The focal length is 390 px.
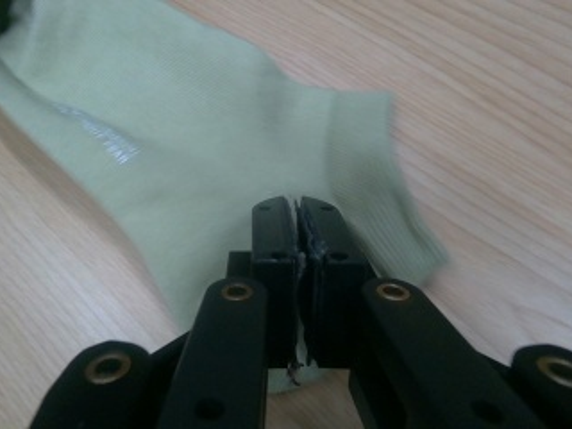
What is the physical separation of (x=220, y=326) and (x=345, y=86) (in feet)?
0.336

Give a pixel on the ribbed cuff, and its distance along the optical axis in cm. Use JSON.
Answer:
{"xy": [376, 170], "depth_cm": 10.1}

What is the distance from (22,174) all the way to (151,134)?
0.053 m

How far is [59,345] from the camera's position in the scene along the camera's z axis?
106 mm

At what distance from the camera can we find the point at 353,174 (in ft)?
0.334

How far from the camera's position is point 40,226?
0.119 meters

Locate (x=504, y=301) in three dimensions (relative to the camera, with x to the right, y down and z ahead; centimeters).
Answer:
(5.9, 2.3, 11.0)

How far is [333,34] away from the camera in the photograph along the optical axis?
0.477ft

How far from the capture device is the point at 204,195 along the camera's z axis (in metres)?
0.100

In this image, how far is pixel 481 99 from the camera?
134 millimetres

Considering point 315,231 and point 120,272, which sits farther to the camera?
point 120,272

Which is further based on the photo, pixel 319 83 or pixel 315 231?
pixel 319 83

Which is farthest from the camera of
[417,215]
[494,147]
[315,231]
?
[494,147]

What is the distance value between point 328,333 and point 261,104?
0.222ft

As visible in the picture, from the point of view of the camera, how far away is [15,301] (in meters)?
0.111

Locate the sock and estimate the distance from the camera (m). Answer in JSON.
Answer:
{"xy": [179, 117], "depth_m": 0.115}

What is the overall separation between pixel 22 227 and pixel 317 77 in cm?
11.2

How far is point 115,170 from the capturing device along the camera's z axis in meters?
0.104

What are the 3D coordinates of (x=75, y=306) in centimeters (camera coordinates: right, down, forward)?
(-6.2, 2.7, 11.0)
